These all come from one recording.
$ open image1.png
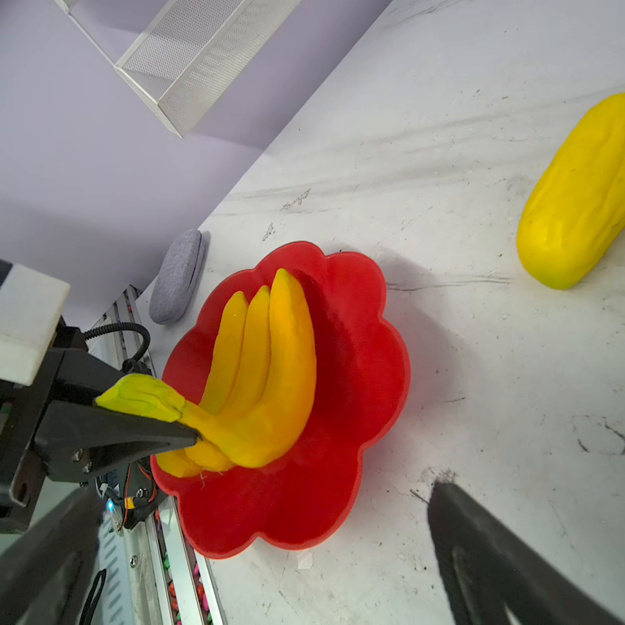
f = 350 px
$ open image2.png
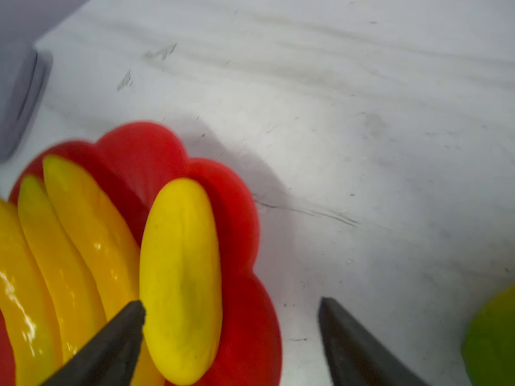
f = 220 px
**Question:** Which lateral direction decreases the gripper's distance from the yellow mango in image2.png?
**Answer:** Left.

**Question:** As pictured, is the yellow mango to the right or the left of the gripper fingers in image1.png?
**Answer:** Right.

